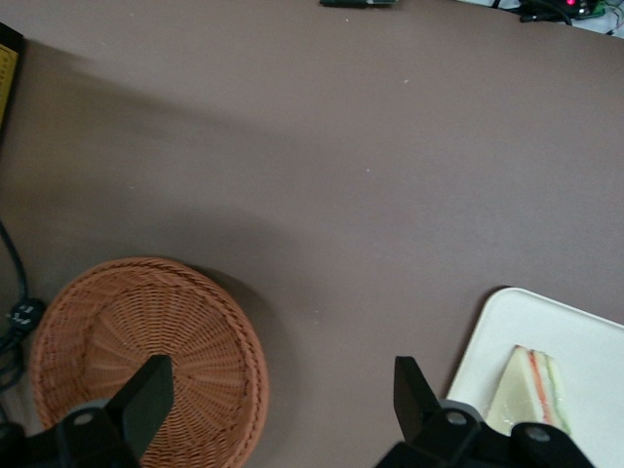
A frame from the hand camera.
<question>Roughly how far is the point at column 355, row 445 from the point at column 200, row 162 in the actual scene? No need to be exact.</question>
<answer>16 inches</answer>
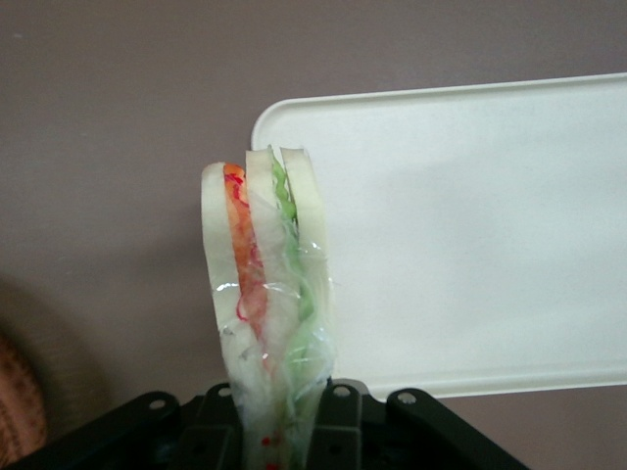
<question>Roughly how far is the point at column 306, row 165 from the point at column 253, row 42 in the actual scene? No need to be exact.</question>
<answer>8 inches</answer>
